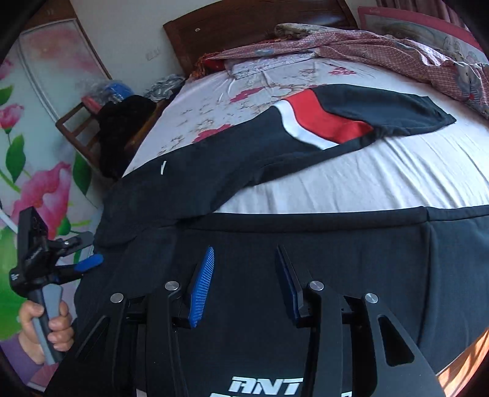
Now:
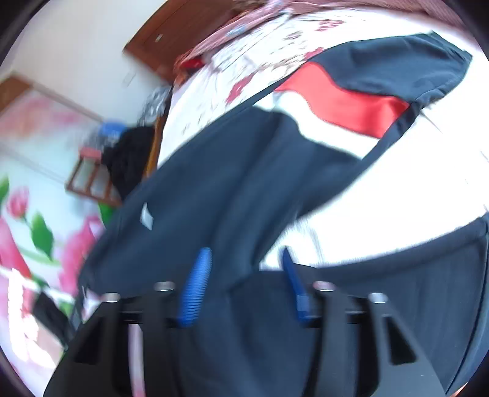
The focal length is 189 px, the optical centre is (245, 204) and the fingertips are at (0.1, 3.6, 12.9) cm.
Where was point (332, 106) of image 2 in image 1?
[312, 119]
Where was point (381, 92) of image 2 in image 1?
[354, 117]
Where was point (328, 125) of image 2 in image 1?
[304, 129]
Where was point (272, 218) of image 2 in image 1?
[236, 176]
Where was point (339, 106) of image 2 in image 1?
[318, 120]
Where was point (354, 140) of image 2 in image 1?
[321, 141]
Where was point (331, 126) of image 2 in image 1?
[305, 131]
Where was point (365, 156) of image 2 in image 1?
[325, 149]
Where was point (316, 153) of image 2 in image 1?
[290, 142]
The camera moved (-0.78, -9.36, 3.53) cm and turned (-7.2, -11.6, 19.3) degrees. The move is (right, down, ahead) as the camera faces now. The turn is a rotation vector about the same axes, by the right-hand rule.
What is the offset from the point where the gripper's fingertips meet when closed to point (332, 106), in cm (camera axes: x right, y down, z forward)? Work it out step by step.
In image 1: (312, 119)
Lens distortion: large, but it has little effect on this depth
With the camera's turn undone = (312, 119) rotated by (7.2, 11.6, -19.3) degrees = (322, 52)
Disparity in y = 52 - 106 = -54 px
Pixels from centre = 52 - 204 = -152 px
Depth = (focal length * move down - pixels from centre * move ahead) / disparity = (189 * (-9.36) - (-152) * 3.53) / (-54) = (-1769.04 - (-536.56)) / (-54) = -1232.48 / (-54) = 22.8 cm
Right of the camera: about 12.8 cm
Down from the camera: about -14.4 cm
From the fingertips = (right, down, depth) - fingertips = (12.8, -14.4, 22.8) - (0.1, 3.6, 12.9) = (12.7, -18.0, 9.9) cm
If I closed now, would that point be between the fingertips? no
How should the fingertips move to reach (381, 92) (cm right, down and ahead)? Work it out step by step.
In image 1: (354, 117)
Lens distortion: large, but it has little effect on this depth
With the camera's turn undone = (354, 117) rotated by (7.2, 11.6, -19.3) degrees = (375, 24)
Disparity in y = 24 - 92 = -68 px
Pixels from centre = 24 - 204 = -180 px
Depth = (focal length * move down - pixels from centre * move ahead) / disparity = (189 * (-9.36) - (-180) * 3.53) / (-68) = (-1769.04 - (-635.4)) / (-68) = -1133.64 / (-68) = 16.7 cm
Right of the camera: about 18.0 cm
Down from the camera: about -14.9 cm
From the fingertips = (right, down, depth) - fingertips = (18.0, -14.9, 16.7) - (0.1, 3.6, 12.9) = (17.9, -18.5, 3.8) cm
If I closed now, would that point be between the fingertips? no
